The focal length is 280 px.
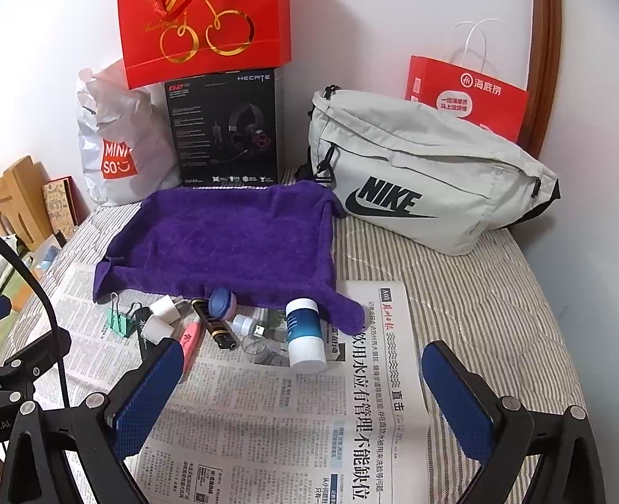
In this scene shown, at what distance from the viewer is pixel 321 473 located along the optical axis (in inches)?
7.50

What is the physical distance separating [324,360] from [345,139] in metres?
0.320

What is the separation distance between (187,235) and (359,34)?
49.3 centimetres

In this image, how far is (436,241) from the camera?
39.8 cm

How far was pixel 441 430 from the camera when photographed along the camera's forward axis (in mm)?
214

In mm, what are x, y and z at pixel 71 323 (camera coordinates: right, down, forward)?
(-344, 101, 287)

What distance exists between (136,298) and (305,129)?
0.458m

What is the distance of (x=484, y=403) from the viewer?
6.1cm

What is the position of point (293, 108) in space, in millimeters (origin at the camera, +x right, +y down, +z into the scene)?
(-32, -299, 529)

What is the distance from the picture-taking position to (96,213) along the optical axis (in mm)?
498

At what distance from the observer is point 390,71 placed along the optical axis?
1.522 feet

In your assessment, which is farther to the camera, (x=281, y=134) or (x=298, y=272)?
(x=281, y=134)

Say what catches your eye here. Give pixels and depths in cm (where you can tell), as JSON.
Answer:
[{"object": "bottle", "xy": [304, 332], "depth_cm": 26.9}, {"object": "grey bag", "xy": [424, 182], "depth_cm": 36.3}, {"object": "pink tube", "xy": [188, 337], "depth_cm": 28.2}, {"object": "clear jar", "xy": [256, 348]}]

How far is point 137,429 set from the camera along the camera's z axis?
0.198 ft

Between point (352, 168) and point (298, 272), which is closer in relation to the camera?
point (298, 272)

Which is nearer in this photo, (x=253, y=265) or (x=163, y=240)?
(x=253, y=265)

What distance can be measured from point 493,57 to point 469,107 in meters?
0.191

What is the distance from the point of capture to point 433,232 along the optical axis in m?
0.391
